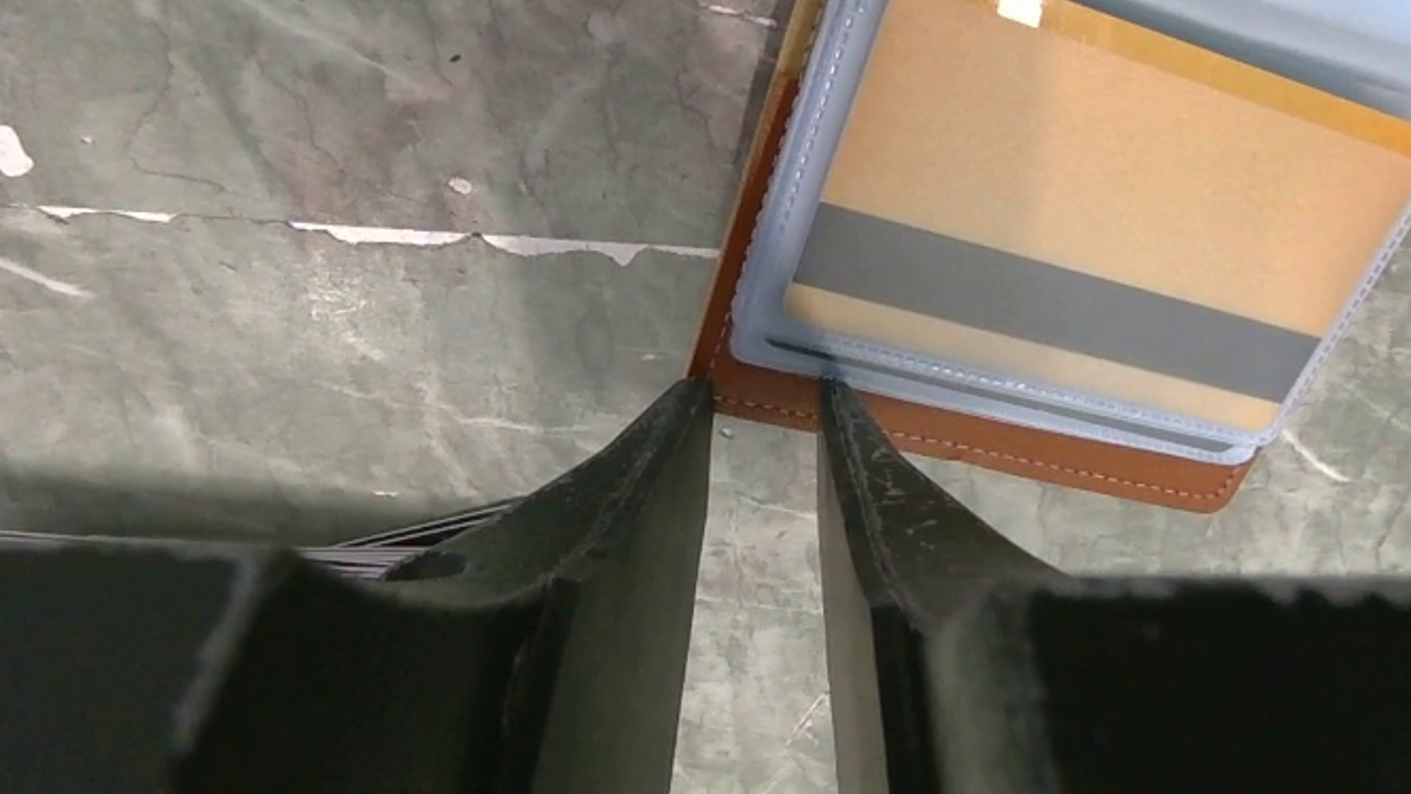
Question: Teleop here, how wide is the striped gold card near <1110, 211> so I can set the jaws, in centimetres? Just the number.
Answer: 5.4

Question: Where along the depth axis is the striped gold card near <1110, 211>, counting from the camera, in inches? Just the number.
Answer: 5.2

